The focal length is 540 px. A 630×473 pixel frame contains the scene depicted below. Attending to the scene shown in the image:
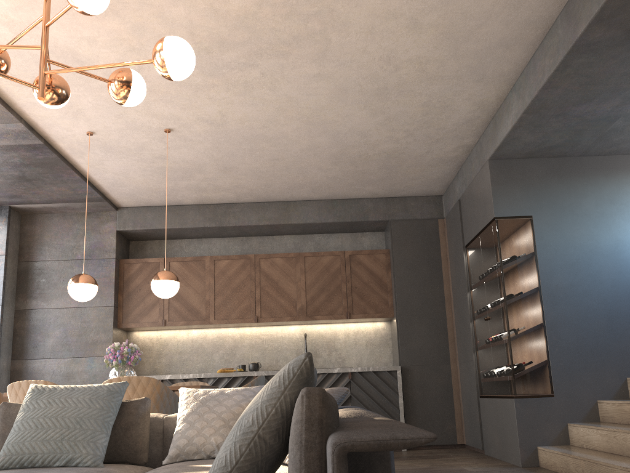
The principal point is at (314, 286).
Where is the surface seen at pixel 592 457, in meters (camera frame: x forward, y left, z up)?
(3.79, -1.93, -1.19)

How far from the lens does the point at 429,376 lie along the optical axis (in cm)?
637

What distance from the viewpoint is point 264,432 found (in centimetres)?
147

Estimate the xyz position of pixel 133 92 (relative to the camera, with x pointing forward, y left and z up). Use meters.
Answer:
(2.75, 0.92, 0.98)

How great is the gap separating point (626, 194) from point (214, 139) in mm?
3860

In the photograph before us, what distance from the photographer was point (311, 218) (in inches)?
266

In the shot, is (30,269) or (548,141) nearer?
(548,141)

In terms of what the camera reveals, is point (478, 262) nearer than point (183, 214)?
Yes

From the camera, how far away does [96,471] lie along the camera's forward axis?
2403 mm

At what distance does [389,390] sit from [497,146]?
2.94m

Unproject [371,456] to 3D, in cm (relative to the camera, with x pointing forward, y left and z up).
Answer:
(206, -21, -64)

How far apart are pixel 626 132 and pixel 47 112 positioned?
4.89m

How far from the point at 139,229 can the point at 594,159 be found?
16.7ft

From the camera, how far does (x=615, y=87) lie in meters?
3.92

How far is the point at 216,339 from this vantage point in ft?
22.8

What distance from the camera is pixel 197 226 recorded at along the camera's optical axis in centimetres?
675

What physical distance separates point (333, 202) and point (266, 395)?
216 inches

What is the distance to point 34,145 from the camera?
500cm

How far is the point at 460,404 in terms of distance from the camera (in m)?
6.31

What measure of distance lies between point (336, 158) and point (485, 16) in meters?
2.30

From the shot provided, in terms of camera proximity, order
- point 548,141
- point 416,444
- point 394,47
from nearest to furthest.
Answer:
point 416,444 < point 394,47 < point 548,141

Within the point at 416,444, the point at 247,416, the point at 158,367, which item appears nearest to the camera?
the point at 416,444

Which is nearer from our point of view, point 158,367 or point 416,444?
point 416,444
